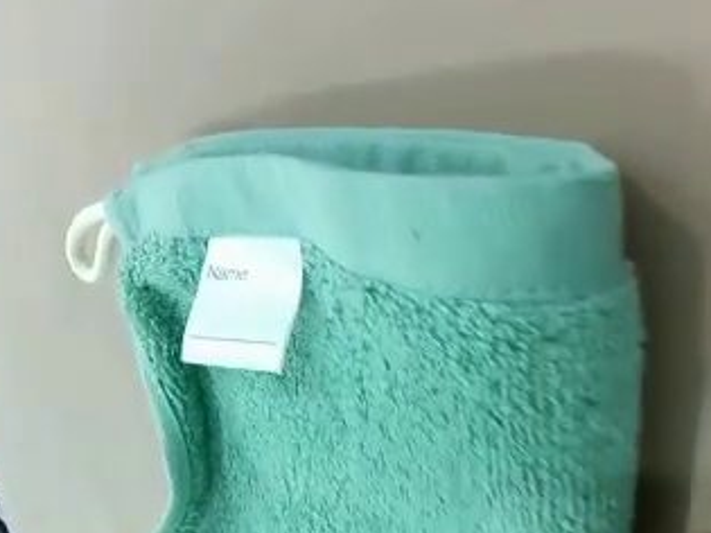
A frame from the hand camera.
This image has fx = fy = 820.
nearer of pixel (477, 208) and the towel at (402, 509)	pixel (477, 208)
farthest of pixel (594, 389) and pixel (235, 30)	pixel (235, 30)
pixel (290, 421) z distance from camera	19.2cm
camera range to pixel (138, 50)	26.9cm
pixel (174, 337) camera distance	22.6cm
